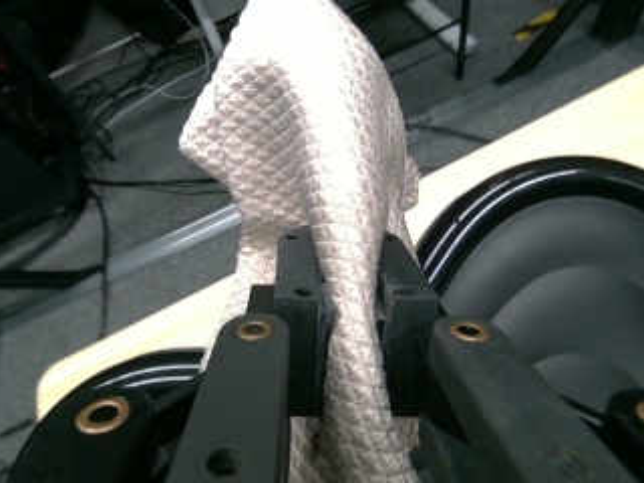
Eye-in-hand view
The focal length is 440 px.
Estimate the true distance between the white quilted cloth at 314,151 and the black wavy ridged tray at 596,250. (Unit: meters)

about 0.127 m

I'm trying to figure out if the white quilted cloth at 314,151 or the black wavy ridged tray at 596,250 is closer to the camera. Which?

the white quilted cloth

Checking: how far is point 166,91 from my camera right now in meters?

about 1.702 m

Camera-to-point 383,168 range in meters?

about 0.102 m

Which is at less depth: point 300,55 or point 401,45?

point 300,55

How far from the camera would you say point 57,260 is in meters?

about 1.338 m

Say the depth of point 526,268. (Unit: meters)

about 0.164 m

